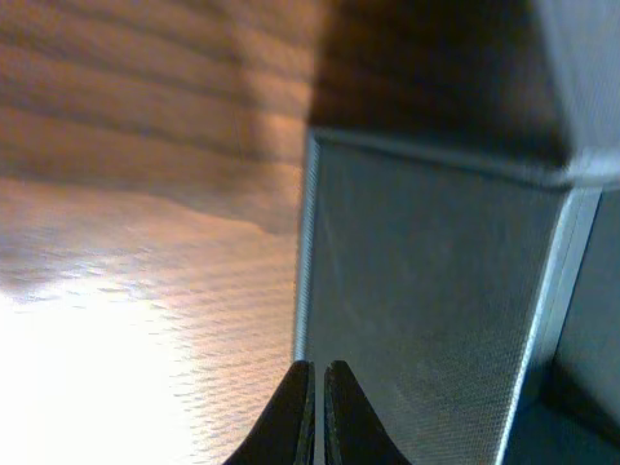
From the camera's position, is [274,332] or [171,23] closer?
[171,23]

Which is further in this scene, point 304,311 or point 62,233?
point 304,311

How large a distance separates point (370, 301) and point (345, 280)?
0.039ft

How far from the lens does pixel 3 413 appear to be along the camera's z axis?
0.367 feet

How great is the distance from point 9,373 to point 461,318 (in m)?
0.116

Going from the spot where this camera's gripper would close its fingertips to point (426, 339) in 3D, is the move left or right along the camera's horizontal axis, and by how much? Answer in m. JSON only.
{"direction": "right", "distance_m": 0.029}

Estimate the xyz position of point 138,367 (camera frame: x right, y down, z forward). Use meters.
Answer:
(-0.052, 0.041, 0.128)

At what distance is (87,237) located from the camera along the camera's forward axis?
0.358 feet

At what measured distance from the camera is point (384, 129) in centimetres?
14.7

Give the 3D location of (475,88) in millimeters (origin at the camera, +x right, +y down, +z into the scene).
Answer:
(66, -57, 165)

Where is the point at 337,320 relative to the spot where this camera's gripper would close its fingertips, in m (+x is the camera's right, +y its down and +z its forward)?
(0.008, -0.006, 0.039)

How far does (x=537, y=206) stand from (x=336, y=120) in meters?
0.074

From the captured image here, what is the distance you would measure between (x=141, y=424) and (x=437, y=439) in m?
0.091

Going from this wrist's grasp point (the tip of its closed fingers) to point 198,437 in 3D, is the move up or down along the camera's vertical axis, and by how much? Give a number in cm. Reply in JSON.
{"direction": "down", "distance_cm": 3.9}

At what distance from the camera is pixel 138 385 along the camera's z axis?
13.0cm

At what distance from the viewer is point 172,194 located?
0.117m

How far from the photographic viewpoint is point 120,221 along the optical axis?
0.368ft

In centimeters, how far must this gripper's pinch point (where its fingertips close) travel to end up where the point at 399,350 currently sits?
2.9

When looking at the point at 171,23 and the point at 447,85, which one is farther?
the point at 447,85

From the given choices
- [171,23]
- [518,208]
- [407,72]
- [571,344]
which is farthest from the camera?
[571,344]

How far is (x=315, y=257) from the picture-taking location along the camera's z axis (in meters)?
0.140

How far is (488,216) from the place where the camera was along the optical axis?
8.8 centimetres

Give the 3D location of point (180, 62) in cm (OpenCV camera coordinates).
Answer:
(-3.3, -4.3, 10.8)

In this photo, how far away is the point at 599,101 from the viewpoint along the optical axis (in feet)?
0.241

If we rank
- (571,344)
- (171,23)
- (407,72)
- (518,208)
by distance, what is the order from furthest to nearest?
(571,344) > (407,72) > (171,23) > (518,208)

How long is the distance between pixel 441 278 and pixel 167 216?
0.247 ft
